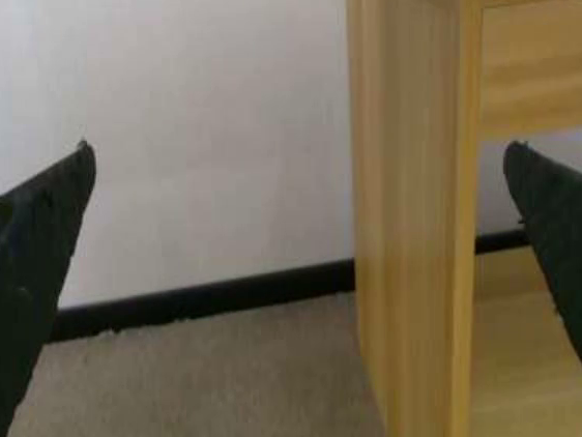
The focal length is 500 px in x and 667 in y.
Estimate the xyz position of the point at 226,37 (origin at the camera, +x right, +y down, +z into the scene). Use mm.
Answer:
(-105, -220, 796)

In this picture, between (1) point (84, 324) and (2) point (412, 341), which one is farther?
(1) point (84, 324)

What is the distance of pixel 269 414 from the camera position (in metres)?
0.746

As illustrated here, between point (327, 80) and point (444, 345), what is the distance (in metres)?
0.481

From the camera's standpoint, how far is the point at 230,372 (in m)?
0.817

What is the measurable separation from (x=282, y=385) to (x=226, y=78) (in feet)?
1.238

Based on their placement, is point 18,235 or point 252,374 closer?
point 18,235

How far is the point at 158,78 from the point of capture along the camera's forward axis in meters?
0.800

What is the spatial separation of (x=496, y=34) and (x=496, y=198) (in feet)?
2.108

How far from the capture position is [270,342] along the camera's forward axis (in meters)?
0.858

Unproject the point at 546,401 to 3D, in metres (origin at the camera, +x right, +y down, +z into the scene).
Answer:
(0.288, 0.154, 0.595)

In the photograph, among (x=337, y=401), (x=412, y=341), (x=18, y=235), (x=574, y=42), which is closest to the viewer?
(x=18, y=235)

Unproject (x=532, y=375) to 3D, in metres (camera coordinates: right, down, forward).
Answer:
(0.288, 0.139, 0.625)

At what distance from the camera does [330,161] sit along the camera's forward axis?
34.87 inches

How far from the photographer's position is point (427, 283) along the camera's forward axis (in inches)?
17.90

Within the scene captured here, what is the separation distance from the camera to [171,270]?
35.77 inches

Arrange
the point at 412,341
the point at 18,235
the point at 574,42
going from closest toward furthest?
the point at 18,235, the point at 574,42, the point at 412,341

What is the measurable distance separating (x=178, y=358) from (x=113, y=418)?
0.417 feet

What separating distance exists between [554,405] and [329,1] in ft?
1.719

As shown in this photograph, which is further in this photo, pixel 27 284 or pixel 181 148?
pixel 181 148

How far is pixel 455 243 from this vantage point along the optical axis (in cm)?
39.4

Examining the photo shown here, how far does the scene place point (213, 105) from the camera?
827mm

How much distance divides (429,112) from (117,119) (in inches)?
22.58
